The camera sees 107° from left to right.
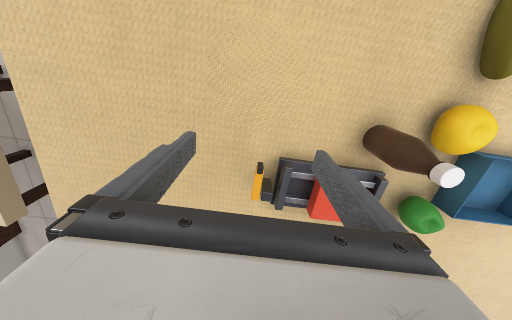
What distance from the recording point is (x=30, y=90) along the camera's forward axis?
0.34 metres

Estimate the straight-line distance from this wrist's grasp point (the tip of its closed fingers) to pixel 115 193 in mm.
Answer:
136

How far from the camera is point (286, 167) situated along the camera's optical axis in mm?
358

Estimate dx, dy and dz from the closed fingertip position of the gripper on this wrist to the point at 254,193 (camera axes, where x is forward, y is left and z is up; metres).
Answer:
(0.130, 0.003, -0.069)

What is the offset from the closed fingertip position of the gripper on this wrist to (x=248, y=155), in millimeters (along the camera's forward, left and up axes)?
(182, 15, 0)

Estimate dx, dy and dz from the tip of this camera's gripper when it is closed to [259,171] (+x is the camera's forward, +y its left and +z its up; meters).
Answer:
(0.108, -0.006, -0.028)

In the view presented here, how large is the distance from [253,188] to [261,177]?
26 mm

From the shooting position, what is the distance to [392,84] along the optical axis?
1.103 feet

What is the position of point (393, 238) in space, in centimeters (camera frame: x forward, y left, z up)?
(7.9, -5.7, -3.2)

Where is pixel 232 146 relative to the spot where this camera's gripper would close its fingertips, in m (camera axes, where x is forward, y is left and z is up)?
(0.174, 0.047, 0.017)

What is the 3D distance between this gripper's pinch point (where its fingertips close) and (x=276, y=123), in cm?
17.1

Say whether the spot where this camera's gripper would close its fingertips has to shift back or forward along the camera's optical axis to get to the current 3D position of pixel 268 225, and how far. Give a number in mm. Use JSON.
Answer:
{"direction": "back", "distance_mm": 133}

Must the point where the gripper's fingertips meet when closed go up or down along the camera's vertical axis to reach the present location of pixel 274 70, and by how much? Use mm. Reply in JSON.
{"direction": "up", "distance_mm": 143}

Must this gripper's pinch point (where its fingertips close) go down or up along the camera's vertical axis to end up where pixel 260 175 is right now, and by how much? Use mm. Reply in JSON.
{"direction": "down", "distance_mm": 36}

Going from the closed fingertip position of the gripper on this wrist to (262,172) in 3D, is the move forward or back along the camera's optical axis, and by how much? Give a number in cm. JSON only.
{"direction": "forward", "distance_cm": 10.9}

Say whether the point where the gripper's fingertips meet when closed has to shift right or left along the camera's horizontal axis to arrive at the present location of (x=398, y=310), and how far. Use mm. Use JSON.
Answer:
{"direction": "right", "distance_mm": 38}

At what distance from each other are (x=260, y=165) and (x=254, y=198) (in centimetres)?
6.5

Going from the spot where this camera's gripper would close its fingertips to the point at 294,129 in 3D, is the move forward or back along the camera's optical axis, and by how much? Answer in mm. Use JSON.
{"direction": "forward", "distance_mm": 160}

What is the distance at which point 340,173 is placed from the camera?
157 millimetres
